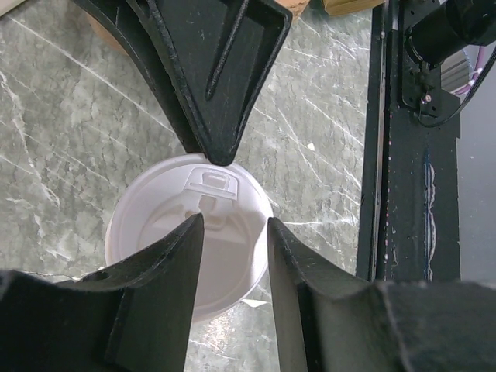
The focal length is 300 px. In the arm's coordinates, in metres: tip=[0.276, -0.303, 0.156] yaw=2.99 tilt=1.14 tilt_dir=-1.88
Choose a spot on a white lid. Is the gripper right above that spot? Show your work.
White lid: at (183, 186)
Where the gripper would land: (228, 226)
Offset right in the image ≈ -0.024 m
Offset up in the image ≈ 0.021 m
Image right, in the arm's axes = (cos(yaw), sin(yaw)) = (cos(2.99), sin(2.99)) = (-0.989, 0.151)
Image up, in the arm's axes = (-sin(yaw), cos(yaw)) = (-0.151, -0.989)
Move = offset right × image right + offset up × image up = -0.024 × (-0.989, 0.151) + 0.021 × (-0.151, -0.989) = (0.021, -0.024) m
Target = tip + move = (0.276, -0.303) + (0.021, -0.024) = (0.297, -0.327) m
Length of the move = √(0.021² + (-0.024)²) = 0.032 m
Lined up (within 0.02 m)? 0.032 ≥ 0.02, so no
